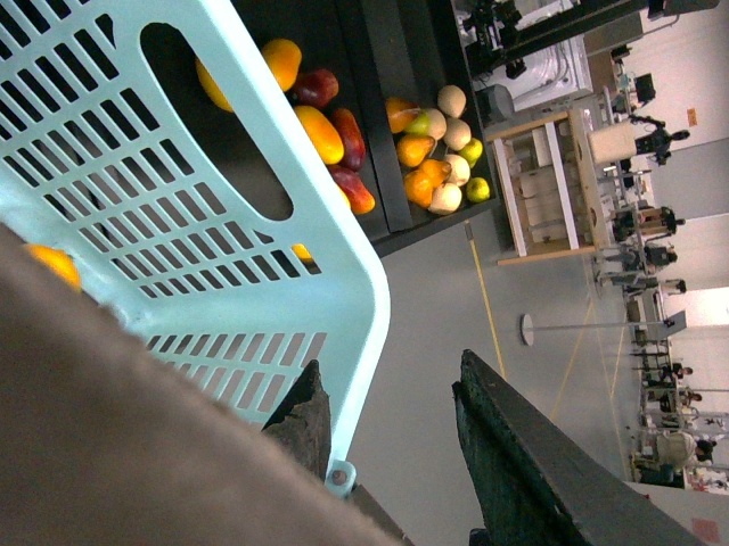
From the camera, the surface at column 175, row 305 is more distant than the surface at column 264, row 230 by 0.080 meters.
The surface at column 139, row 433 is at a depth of 0.099 meters.
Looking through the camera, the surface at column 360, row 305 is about 0.254 meters away.
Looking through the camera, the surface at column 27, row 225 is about 0.288 meters away.
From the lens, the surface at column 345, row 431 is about 0.210 meters away.
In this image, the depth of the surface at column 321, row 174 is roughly 0.223 meters.
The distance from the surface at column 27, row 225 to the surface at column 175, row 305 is 0.104 meters.
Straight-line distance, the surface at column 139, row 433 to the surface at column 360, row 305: 0.163 meters.
